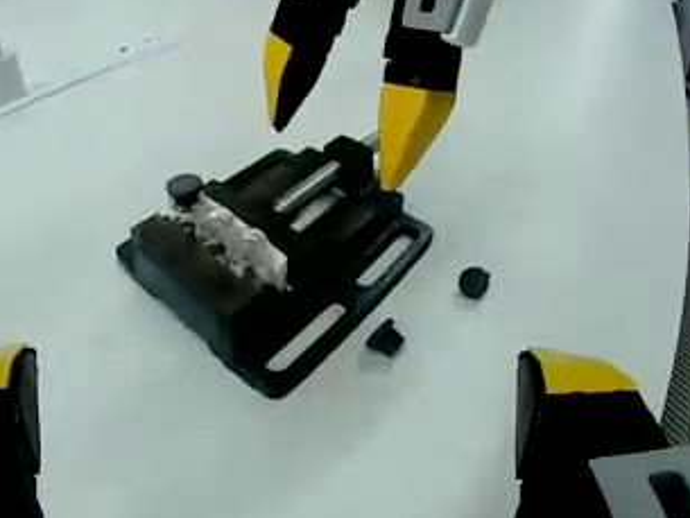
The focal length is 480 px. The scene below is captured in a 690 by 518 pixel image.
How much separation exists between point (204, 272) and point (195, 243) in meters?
0.02

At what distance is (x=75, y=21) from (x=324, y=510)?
0.68 m

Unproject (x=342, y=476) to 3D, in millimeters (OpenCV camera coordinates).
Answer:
(2, 99, 201)

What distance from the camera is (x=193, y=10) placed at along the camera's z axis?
0.58 meters

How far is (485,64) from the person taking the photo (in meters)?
0.52

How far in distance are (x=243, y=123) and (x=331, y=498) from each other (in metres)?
0.30

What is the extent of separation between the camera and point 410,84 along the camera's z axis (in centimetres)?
17.8

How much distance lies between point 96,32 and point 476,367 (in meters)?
0.59

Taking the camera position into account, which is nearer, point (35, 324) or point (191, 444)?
point (191, 444)

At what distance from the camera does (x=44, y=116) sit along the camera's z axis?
368 mm

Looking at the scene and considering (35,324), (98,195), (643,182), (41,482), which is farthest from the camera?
(643,182)

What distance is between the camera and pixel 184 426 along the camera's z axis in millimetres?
207

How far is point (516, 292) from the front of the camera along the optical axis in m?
0.28

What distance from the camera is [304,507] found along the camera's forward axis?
18.9 cm

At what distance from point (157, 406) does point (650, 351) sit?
11.08 inches

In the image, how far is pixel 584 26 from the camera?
691 mm

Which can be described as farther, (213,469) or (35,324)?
(35,324)

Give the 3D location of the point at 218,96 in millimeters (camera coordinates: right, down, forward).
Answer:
(-117, -150, 414)

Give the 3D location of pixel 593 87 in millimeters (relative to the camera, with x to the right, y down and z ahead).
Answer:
(316, -190, 508)

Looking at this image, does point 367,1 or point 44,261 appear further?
point 367,1

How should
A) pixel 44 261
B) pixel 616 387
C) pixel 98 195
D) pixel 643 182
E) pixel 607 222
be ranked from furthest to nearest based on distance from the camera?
pixel 643 182 > pixel 607 222 > pixel 98 195 > pixel 44 261 > pixel 616 387

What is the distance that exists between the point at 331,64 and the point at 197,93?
5.95 inches

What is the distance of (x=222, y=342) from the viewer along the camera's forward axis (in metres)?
0.22
